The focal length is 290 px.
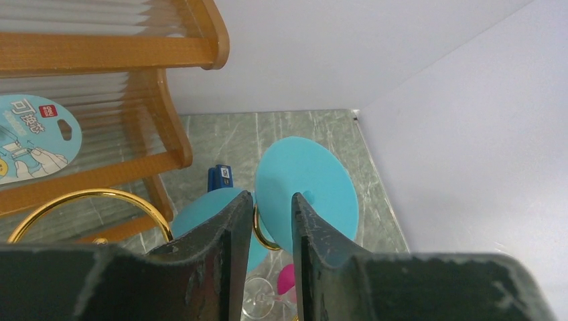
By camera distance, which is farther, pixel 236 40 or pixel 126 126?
pixel 126 126

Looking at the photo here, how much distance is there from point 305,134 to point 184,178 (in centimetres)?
31.0

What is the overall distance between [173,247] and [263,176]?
3.21 inches

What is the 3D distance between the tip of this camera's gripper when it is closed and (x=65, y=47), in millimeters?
145

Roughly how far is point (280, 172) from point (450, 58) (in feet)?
2.212

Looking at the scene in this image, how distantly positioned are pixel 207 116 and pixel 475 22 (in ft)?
1.784

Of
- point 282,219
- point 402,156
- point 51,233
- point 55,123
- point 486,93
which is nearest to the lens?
point 282,219

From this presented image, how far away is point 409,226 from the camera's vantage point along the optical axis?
0.789 meters

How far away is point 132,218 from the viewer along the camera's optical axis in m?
0.407

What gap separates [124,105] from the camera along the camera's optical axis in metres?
0.392

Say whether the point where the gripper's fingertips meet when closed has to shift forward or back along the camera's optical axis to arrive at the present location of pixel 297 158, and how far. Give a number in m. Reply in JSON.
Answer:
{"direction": "forward", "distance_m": 0.021}

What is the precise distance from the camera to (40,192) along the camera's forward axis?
0.787 feet

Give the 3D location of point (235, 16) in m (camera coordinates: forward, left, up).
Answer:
(0.335, 0.056, 0.170)

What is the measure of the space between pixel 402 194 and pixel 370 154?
0.139 m

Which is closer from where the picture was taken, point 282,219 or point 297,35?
point 282,219

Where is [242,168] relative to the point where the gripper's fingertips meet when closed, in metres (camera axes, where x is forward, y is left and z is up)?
(0.400, 0.070, 0.006)

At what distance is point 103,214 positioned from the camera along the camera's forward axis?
0.393m

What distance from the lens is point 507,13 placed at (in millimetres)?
558

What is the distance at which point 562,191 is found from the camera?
0.544 m

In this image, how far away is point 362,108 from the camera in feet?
2.770

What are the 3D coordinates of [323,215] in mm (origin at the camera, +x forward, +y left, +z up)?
(164, -23, -30)

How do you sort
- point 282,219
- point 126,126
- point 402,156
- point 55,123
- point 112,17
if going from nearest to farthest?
point 282,219 < point 112,17 < point 55,123 < point 126,126 < point 402,156

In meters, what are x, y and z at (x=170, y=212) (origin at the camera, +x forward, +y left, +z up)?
(0.422, 0.165, -0.073)

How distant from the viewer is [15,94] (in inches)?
9.98

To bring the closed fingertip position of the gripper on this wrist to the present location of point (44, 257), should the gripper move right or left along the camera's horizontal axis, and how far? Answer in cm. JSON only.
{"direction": "left", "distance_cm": 2.2}

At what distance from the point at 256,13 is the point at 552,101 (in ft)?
1.888
